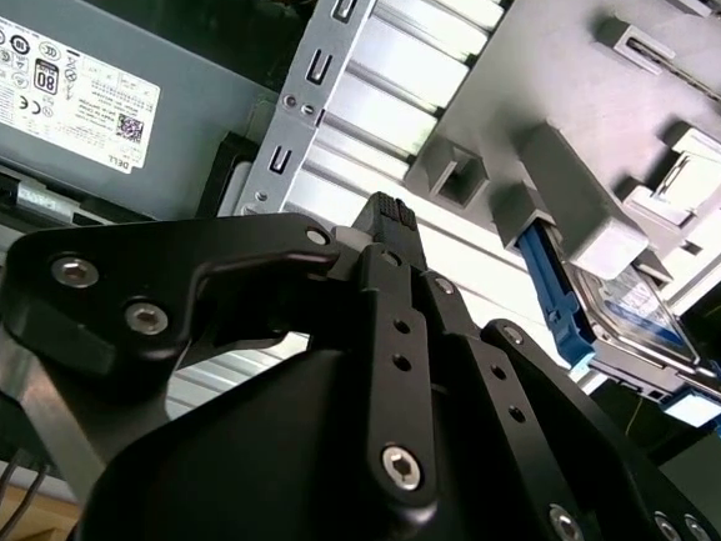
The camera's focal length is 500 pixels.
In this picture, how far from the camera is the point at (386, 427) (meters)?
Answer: About 0.069 m.
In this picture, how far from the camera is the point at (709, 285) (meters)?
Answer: About 0.416 m.
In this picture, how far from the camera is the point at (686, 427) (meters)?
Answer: About 1.702 m.
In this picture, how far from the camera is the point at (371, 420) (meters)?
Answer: About 0.069 m.
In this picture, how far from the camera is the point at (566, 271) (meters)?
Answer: About 0.296 m.
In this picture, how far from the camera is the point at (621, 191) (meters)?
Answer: About 0.361 m.
